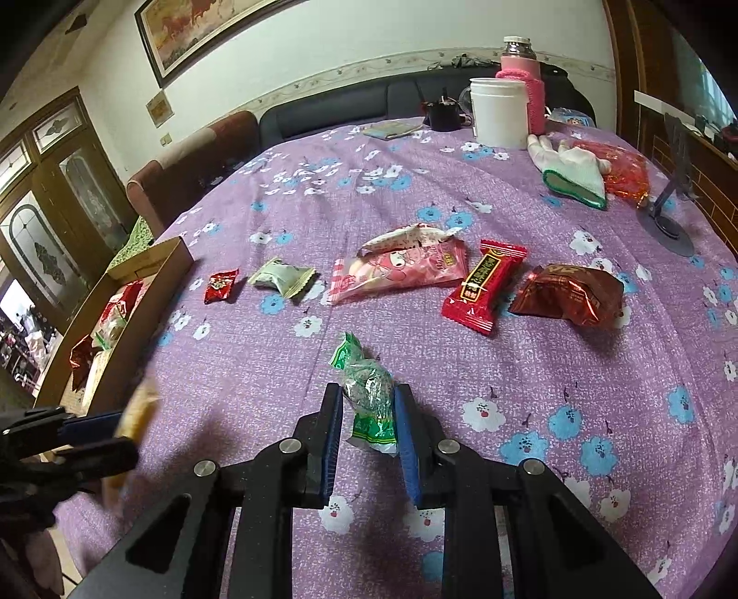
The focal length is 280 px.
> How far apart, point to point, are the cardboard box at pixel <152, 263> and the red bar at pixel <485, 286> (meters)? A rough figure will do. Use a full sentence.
The red bar at pixel <485, 286> lies at a distance from the cardboard box at pixel <152, 263> of about 0.40 m.
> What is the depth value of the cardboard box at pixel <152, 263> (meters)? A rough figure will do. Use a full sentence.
The photo places the cardboard box at pixel <152, 263> at a depth of 0.31 m.
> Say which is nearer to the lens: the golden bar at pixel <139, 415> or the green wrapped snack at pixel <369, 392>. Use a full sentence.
Comparing the golden bar at pixel <139, 415> and the green wrapped snack at pixel <369, 392>, the smaller distance from the camera belongs to the green wrapped snack.
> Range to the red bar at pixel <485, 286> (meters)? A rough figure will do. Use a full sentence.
The z-distance from the camera to the red bar at pixel <485, 286> is 0.15 m.
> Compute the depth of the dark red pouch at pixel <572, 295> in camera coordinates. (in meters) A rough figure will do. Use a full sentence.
From where the picture was taken, the dark red pouch at pixel <572, 295> is about 0.12 m away.
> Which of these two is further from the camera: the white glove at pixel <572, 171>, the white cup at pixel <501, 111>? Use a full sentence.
Depth comparison of the white glove at pixel <572, 171> and the white cup at pixel <501, 111>: the farther is the white cup.
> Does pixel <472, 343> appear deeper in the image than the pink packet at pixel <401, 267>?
No
